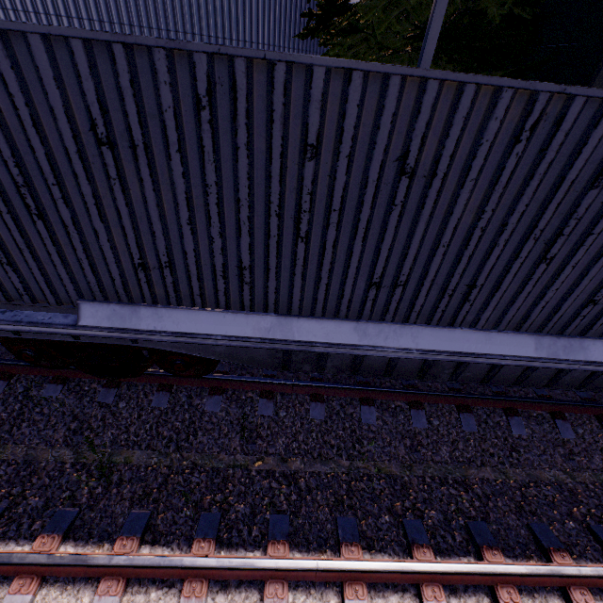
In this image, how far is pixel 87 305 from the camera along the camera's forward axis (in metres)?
3.44

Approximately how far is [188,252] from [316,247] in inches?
51.1

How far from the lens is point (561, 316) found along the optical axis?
3.55 m

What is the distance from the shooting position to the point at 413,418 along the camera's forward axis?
15.0 ft

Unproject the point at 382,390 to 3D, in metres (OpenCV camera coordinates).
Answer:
(1.26, 1.38, 4.67)

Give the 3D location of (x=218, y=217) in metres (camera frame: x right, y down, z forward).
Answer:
(-0.79, -0.79, 2.84)

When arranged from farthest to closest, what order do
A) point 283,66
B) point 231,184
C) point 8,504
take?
point 8,504, point 231,184, point 283,66

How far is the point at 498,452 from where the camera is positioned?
4.36 m

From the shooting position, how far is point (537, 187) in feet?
8.73

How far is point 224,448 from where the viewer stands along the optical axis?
4070 mm

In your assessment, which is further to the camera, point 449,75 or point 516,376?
point 516,376

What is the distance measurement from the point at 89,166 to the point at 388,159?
2.57 m

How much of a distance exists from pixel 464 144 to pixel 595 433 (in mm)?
5160

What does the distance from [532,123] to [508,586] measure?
4313mm

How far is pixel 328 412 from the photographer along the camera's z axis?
4543 mm

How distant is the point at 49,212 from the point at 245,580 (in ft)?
13.3

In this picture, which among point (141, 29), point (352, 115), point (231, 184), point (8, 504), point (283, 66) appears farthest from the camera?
point (141, 29)

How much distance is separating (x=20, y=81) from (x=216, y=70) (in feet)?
4.78

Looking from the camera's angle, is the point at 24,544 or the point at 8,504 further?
the point at 8,504

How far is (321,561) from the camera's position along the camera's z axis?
294cm

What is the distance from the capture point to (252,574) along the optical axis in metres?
2.94

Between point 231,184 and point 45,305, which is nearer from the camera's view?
point 231,184

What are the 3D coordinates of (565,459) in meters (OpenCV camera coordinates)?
(3.84, 2.29, 4.38)
